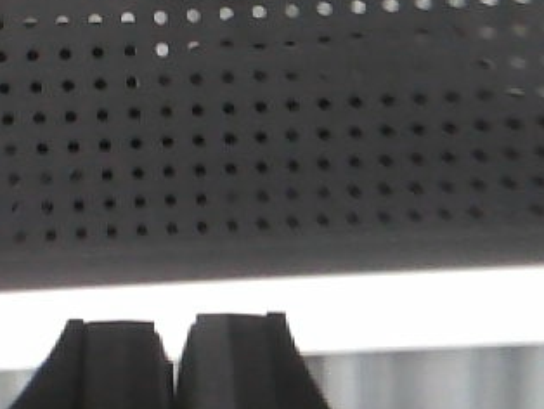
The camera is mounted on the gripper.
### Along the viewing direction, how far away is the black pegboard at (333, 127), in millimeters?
Maybe 441 millimeters.

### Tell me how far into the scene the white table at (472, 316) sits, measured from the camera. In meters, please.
Approximately 0.458 meters.

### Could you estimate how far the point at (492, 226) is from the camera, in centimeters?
I'd say 47.0 centimeters.

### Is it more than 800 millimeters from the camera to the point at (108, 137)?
No.

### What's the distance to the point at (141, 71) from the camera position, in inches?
It's roughly 16.4 inches from the lens.

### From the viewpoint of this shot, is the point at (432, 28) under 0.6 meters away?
Yes.

